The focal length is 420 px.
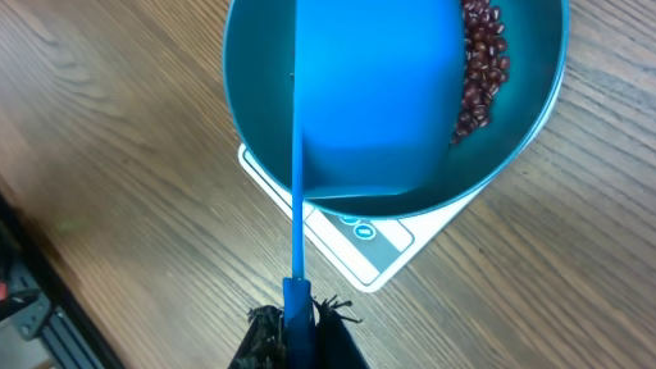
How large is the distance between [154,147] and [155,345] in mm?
197

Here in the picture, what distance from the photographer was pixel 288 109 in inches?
10.55

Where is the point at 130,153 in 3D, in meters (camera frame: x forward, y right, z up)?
(0.402, -0.196, 0.031)

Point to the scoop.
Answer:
[373,71]

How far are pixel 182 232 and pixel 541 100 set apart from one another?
0.317 meters

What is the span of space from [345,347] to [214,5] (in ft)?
1.140

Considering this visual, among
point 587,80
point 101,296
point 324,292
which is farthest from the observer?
point 101,296

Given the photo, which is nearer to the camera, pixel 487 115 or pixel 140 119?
pixel 487 115

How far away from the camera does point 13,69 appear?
462 mm

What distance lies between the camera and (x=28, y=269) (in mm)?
439

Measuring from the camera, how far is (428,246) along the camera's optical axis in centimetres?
29.8

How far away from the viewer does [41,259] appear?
461 mm

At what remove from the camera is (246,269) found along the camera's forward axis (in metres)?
0.360

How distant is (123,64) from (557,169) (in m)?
0.384

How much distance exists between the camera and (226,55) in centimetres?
22.9

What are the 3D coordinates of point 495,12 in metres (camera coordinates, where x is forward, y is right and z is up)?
(0.224, 0.089, 0.092)

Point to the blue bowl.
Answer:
[533, 51]

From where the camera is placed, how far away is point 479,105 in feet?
0.764

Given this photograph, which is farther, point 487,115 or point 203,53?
point 203,53
